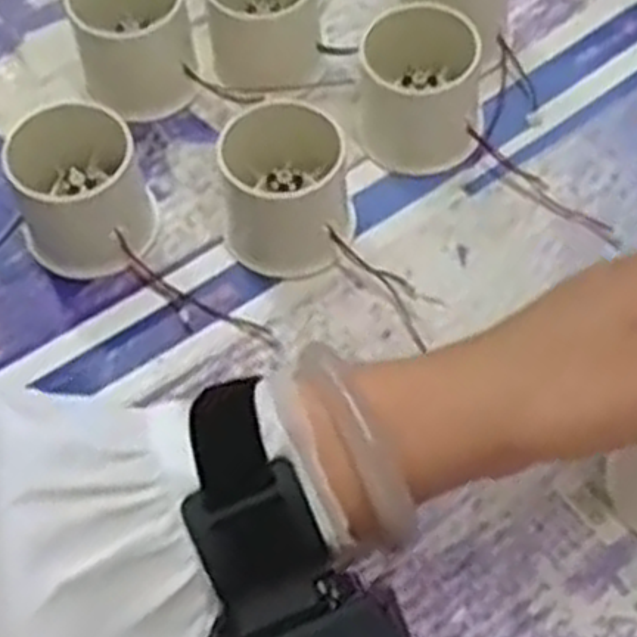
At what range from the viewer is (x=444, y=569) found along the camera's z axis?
395 mm

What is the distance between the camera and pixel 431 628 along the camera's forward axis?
383 mm

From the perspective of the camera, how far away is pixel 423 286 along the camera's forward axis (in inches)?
17.98

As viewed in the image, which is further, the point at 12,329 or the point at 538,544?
the point at 12,329

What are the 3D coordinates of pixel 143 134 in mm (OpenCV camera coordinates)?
(-79, -83, 500)

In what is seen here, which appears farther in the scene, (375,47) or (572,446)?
(375,47)

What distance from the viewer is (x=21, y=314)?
0.461m

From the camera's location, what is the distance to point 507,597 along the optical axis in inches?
15.27

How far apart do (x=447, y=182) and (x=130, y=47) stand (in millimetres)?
152

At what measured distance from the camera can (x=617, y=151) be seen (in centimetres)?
48.8

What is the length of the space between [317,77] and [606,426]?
0.271 metres

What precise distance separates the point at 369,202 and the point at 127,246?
4.23 inches

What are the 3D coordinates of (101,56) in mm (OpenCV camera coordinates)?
(-96, -115, 492)

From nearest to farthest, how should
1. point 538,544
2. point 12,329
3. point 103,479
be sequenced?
point 103,479 → point 538,544 → point 12,329

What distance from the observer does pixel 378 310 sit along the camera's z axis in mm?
453

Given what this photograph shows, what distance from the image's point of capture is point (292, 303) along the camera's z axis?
18.02 inches

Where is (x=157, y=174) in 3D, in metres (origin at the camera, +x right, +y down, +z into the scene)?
(-0.072, -0.064, 0.492)

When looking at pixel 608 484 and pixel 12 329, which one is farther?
pixel 12 329

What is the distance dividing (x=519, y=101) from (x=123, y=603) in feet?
1.008

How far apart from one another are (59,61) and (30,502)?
29.1cm

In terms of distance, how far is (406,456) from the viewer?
1.028 ft

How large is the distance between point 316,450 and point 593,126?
0.255 m

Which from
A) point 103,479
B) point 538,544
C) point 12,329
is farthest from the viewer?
point 12,329
